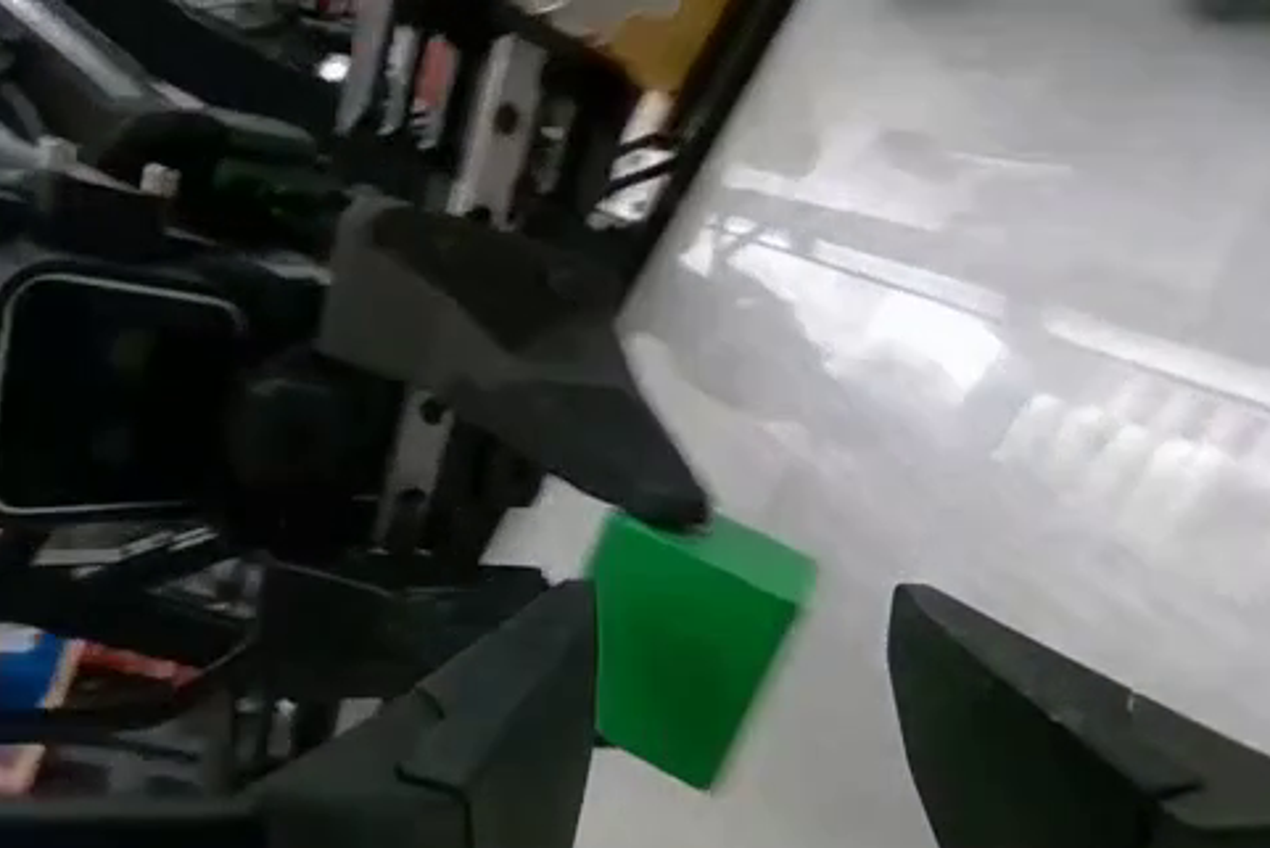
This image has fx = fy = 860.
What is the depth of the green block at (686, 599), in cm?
13.5
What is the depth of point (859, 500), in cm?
35.0
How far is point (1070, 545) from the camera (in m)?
0.26
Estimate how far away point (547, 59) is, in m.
0.17
